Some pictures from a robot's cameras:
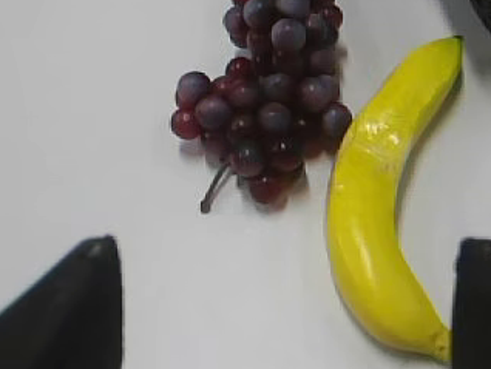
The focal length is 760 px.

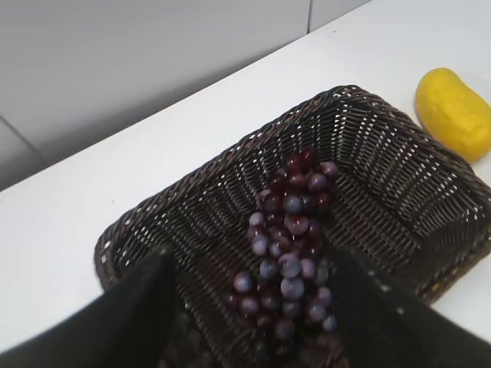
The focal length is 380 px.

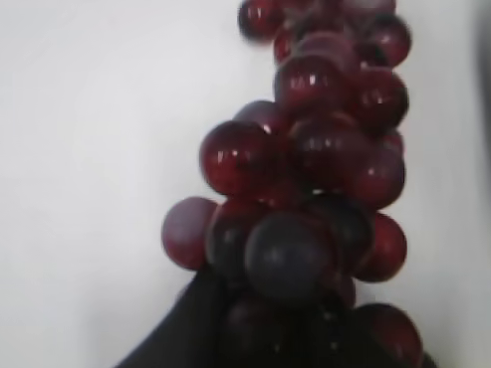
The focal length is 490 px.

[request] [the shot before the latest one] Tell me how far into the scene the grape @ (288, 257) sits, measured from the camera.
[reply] The depth is 33.5 cm.
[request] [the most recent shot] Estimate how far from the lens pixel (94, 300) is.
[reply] Roughly 20.6 cm from the viewpoint.
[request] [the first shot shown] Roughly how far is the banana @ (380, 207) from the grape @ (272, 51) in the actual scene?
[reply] approx 10.1 cm
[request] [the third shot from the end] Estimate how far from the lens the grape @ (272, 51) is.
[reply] Maybe 38.4 cm.
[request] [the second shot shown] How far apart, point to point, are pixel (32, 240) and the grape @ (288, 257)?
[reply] Around 26.3 cm.
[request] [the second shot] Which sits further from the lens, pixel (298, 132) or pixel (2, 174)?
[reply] The more distant is pixel (2, 174).
